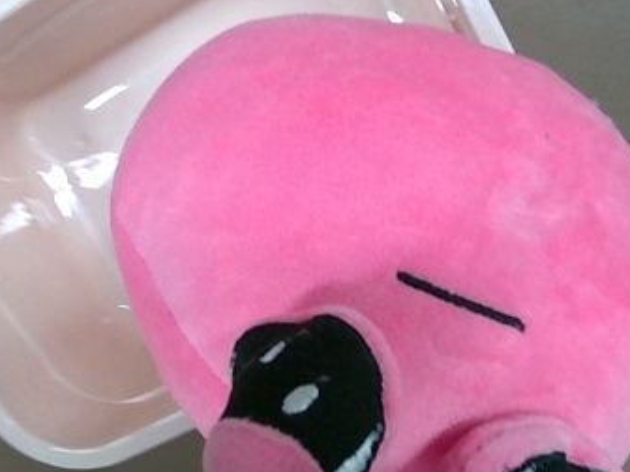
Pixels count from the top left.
Where in the image do you see the toy, and how far from the camera (in m)? (411, 208), 0.169 m
So how far away from us is the spot at pixel (449, 448) in this picture (m)? Looking through the camera, the spot at pixel (449, 448) is about 0.156 m away.
